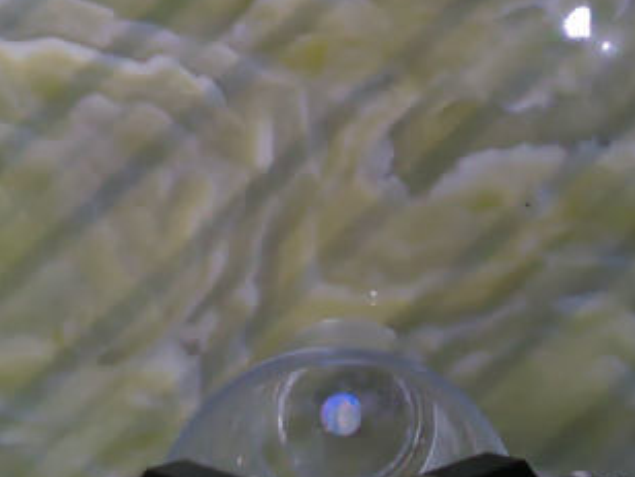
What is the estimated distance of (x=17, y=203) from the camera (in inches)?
15.01

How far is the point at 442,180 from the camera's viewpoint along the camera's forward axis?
378 millimetres

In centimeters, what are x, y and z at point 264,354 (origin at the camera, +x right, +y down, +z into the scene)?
(-2.1, 4.7, 38.0)

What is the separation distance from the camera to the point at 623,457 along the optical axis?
14.91 inches

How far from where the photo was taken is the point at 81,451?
38.2cm

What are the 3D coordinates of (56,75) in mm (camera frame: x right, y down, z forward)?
(-106, -66, 380)

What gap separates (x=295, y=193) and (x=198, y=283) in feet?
0.177

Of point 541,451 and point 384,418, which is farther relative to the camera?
point 541,451

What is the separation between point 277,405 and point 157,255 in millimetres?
89

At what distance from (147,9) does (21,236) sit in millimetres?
105

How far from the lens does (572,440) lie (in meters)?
0.379

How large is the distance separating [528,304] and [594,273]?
0.030 m

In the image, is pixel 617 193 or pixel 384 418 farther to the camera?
pixel 617 193

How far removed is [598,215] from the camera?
0.377 meters

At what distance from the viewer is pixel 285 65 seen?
1.241 ft

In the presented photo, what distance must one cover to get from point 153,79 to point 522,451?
0.698 ft

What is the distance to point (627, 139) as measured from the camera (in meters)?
0.377

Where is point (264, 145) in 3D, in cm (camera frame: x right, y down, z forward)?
(-2.1, -3.8, 37.9)

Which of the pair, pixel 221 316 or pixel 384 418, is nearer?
pixel 384 418

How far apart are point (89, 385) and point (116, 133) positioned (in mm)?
102

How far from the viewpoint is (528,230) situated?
37.8 cm
